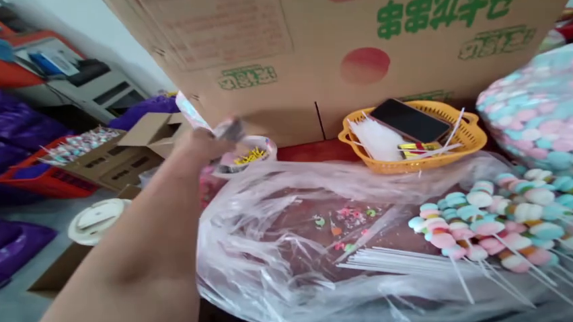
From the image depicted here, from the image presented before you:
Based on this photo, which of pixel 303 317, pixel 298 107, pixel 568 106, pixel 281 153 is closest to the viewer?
pixel 303 317

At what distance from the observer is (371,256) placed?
0.28 m

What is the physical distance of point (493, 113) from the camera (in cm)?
35.5

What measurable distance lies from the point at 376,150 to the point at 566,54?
437 millimetres

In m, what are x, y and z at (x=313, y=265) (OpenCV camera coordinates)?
(0.041, 0.214, 0.305)

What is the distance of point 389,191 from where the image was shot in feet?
1.02

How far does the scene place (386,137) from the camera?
0.43 meters

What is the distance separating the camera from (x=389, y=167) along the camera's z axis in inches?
16.34

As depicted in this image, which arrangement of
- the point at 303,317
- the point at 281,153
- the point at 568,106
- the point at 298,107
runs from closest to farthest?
the point at 303,317
the point at 568,106
the point at 298,107
the point at 281,153

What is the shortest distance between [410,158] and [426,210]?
141 mm

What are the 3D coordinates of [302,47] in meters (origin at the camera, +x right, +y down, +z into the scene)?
(0.033, -0.254, 0.406)

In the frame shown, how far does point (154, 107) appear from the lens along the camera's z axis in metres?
1.99

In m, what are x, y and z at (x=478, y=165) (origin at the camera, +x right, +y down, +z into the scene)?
(0.330, 0.008, 0.320)

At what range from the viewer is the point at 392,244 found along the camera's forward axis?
0.982 ft

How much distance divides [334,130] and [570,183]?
17.38 inches

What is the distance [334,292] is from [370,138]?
0.37 m

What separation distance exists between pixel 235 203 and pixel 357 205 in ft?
0.70

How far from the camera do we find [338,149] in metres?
0.54

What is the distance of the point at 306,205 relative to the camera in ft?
1.31

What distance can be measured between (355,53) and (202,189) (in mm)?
441

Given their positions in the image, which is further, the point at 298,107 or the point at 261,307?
the point at 298,107

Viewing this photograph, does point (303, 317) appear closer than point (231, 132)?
Yes

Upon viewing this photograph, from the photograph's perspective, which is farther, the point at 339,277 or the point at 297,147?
the point at 297,147
